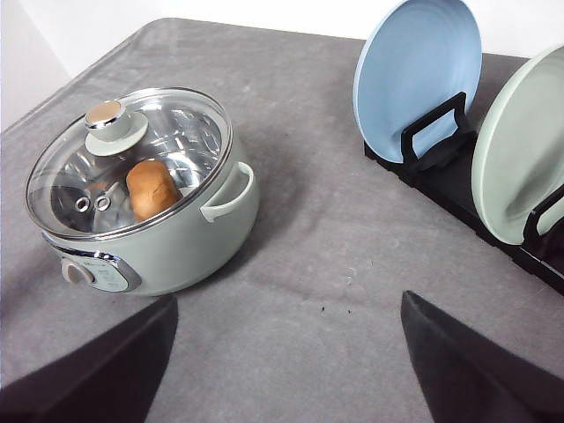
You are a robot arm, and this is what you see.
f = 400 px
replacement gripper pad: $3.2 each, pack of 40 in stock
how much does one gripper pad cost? $3.2 each
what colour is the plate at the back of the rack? It's light blue.
the depth at the potato near <151, 188> (millimeters)? No need to be exact. Write numbers in words. Four hundred seventy-three millimetres.
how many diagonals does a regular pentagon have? A regular pentagon has five diagonals.
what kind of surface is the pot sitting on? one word Countertop
What's the camera's distance to point <288, 124> (millimeters)? No need to be exact. Write numbers in words. Six hundred sixty millimetres.
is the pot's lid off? No, the lid is on the pot.
For my depth test, please say which of point <112, 85> and point <441, 289> is the farther object. Point <112, 85>.
